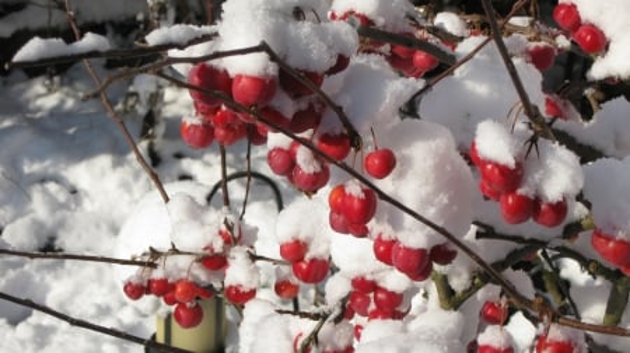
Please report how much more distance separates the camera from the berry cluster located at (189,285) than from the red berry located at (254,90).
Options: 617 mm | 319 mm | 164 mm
319 mm
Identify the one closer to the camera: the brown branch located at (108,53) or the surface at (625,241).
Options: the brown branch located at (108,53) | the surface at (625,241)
the brown branch located at (108,53)
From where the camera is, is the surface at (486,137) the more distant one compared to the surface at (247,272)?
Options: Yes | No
No
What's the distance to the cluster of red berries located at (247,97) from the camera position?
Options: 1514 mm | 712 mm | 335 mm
712 mm
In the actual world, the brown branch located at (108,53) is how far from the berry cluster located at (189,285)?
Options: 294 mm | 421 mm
421 mm
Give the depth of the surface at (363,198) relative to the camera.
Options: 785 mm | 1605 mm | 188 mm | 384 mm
785 mm
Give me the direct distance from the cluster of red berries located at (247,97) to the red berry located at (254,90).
6 mm
